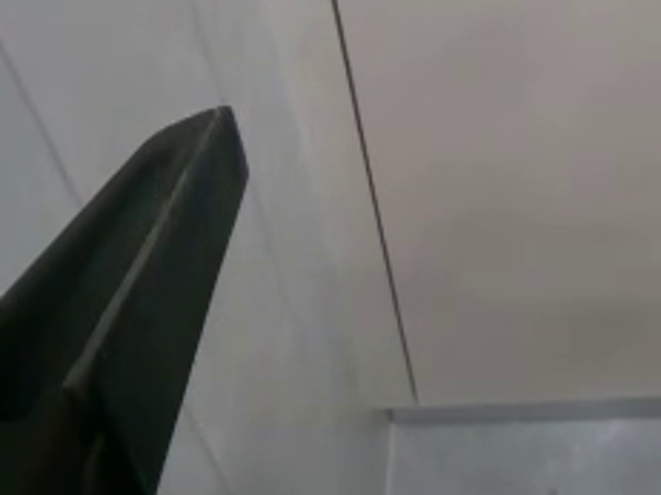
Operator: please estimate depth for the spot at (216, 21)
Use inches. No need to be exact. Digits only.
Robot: 15
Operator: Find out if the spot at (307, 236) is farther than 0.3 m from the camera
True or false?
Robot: True
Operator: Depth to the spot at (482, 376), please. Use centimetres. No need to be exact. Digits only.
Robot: 69
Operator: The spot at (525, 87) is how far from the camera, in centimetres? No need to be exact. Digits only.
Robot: 47
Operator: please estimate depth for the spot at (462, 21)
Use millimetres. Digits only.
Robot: 443
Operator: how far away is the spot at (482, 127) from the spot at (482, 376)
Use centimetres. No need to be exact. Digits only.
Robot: 25
